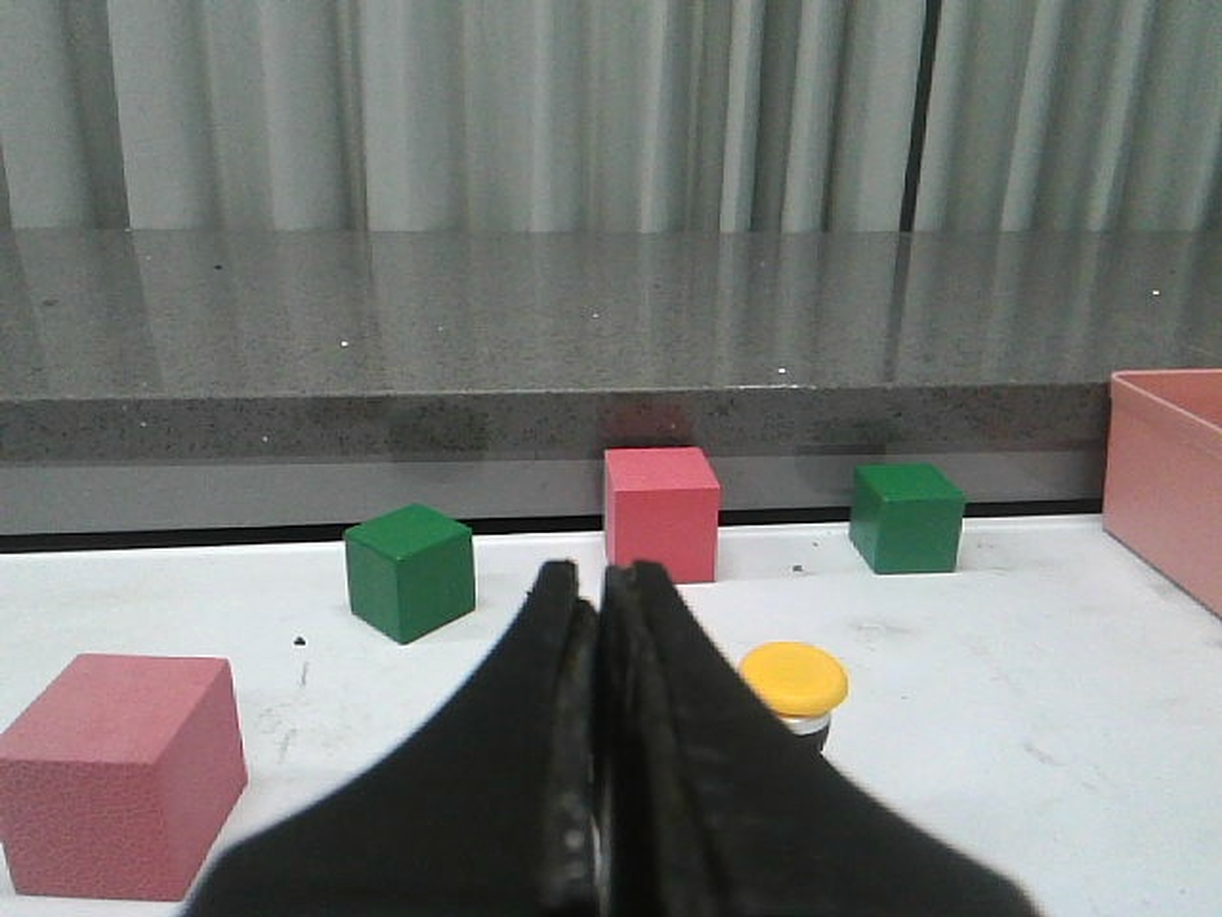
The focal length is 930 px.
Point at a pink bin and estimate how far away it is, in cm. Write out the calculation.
Pixel: (1165, 440)
Edges: (1162, 371), (1162, 570)
Size in the image = 570 - 371 = 199 px
Physical size: about 12.4 cm
Depth = focal length * physical size / size in the image = 930 * 12.4 / 199 = 57.9 cm
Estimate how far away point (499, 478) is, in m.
0.584
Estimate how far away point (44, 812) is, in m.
0.314
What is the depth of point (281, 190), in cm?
110.4
